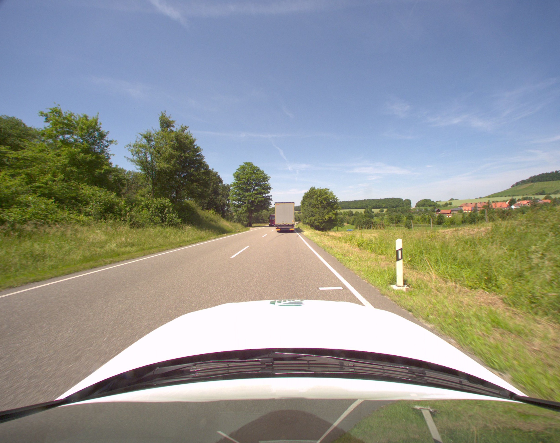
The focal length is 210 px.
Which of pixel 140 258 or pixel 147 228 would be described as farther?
pixel 147 228

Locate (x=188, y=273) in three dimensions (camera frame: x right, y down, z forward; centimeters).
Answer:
(-288, 157, 630)

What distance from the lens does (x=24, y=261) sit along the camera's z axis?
724 centimetres

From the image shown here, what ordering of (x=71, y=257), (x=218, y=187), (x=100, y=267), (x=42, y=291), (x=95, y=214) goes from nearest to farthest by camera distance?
(x=42, y=291) → (x=100, y=267) → (x=71, y=257) → (x=95, y=214) → (x=218, y=187)

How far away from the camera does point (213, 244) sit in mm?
13988

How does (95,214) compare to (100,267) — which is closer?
(100,267)

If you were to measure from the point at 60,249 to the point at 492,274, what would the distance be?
14.8 m

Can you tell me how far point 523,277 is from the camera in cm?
398

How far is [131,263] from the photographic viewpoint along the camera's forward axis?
311 inches

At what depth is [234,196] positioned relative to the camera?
62.0 metres

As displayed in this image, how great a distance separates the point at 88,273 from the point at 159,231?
12.7 m

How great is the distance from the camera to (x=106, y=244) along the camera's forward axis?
36.6 ft

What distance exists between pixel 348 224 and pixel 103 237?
44.8ft

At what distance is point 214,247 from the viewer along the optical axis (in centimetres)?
1282

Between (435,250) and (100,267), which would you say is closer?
(435,250)

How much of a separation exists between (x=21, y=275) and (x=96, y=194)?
11.3 meters

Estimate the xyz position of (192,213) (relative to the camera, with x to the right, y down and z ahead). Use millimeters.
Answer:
(-14894, -1112, 34085)

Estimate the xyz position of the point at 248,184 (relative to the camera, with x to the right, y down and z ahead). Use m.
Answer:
(-10.33, -10.28, 61.05)

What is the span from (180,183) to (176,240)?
491 inches

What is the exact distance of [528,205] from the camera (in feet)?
23.9

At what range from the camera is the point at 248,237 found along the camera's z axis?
2015 cm

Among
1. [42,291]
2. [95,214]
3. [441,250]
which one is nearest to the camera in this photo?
[42,291]

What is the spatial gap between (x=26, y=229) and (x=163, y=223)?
11.0m
